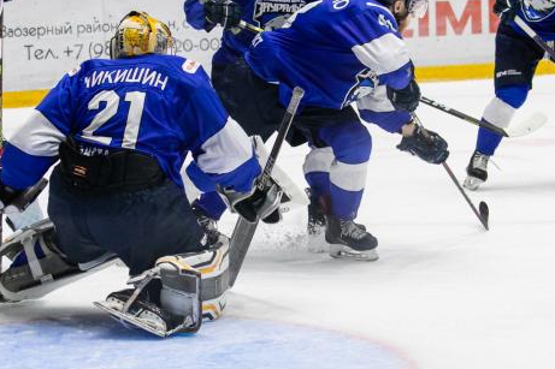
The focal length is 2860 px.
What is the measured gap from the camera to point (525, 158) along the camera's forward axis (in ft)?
41.6

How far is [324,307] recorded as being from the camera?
7320 mm

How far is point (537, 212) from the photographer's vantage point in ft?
33.1

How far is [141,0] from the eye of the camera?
18127 millimetres

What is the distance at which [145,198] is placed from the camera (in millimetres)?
6653

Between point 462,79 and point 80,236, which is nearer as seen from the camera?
point 80,236

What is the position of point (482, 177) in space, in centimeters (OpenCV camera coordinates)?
(80, -3, 1119)

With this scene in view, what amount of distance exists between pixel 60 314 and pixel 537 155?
591cm

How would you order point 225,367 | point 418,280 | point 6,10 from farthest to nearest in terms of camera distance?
point 6,10, point 418,280, point 225,367

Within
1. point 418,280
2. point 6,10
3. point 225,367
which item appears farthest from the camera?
point 6,10

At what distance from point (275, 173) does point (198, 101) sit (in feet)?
7.64

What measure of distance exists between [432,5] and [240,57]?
979 centimetres

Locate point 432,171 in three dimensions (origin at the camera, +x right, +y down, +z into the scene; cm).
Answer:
(66, -6, 1210)

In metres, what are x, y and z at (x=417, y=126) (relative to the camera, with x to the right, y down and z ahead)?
(0.44, -0.18, 8.96)

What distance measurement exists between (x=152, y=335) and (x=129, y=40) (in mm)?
699

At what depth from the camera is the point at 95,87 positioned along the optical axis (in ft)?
21.7

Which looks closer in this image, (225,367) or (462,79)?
(225,367)

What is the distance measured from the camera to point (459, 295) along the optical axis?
753 cm

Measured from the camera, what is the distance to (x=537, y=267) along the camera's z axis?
8.19 m

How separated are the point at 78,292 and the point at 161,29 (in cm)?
115

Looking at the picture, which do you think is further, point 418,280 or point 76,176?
point 418,280

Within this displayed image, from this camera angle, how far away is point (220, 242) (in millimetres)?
6984

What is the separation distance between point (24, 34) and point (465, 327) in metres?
10.9
